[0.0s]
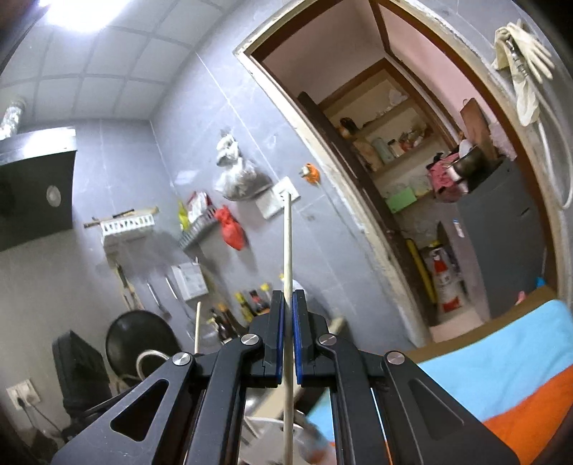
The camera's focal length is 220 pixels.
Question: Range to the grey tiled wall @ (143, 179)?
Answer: 982 mm.

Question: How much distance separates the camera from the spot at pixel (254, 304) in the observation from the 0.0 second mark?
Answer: 955 mm.

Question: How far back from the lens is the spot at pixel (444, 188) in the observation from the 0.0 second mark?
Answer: 1229 mm.

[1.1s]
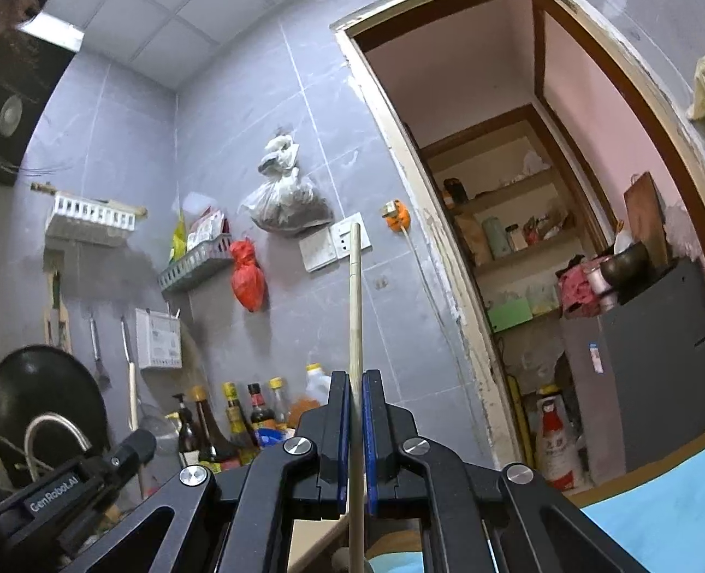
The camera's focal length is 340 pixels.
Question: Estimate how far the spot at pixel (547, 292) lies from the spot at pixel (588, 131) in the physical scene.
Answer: 923 mm.

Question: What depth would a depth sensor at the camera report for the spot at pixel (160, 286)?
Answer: 891 mm.

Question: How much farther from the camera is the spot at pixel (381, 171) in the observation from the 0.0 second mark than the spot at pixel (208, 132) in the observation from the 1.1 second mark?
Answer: 711 mm.

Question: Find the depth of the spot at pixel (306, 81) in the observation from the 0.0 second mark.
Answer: 1725 mm.

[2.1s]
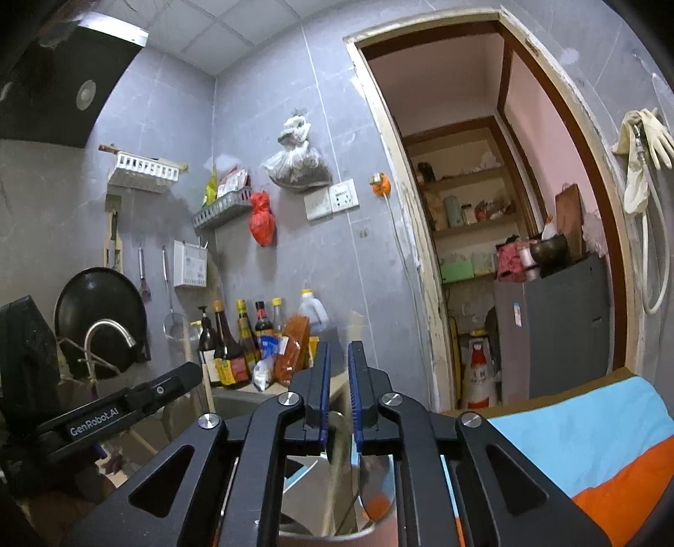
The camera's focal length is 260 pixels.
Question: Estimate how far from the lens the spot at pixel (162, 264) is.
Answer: 745 mm.

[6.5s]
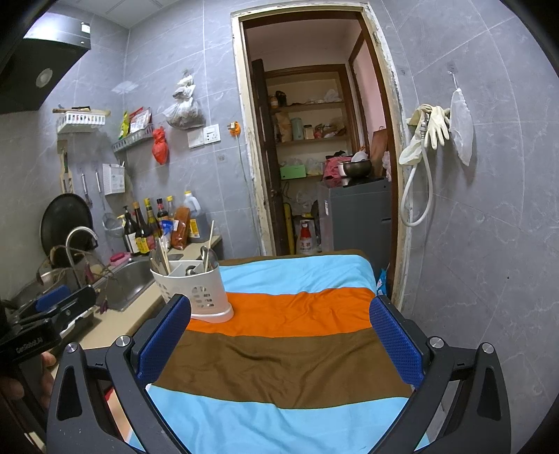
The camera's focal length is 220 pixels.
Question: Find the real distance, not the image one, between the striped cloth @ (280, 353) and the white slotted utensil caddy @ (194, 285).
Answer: 215 mm.

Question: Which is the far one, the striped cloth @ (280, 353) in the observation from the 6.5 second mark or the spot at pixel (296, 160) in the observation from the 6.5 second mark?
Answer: The spot at pixel (296, 160) in the observation from the 6.5 second mark.

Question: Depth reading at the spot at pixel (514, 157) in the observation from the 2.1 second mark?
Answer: 1432 mm.

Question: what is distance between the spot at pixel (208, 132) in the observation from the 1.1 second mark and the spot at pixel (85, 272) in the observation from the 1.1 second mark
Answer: 659 mm.

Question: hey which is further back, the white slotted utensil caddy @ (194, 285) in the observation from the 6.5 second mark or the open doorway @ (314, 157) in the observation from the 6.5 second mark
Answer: The open doorway.

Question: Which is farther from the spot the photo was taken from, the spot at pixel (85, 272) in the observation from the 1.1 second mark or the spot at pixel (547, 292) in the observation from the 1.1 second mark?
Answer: The spot at pixel (547, 292) in the observation from the 1.1 second mark.

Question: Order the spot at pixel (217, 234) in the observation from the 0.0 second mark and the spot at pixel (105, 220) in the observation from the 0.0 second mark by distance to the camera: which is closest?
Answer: The spot at pixel (105, 220) in the observation from the 0.0 second mark.

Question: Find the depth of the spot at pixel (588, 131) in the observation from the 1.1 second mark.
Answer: 1206 mm.

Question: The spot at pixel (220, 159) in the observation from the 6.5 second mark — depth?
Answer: 947 mm.

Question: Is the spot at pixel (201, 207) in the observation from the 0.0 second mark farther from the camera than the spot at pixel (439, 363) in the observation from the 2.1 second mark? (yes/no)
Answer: Yes.

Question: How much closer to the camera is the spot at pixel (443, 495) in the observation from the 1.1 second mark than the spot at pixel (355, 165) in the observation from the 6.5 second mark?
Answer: 1300 mm.

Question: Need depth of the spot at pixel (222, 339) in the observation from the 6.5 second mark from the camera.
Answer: 374 mm.

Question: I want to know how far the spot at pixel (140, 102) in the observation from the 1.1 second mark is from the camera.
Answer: 989 mm.

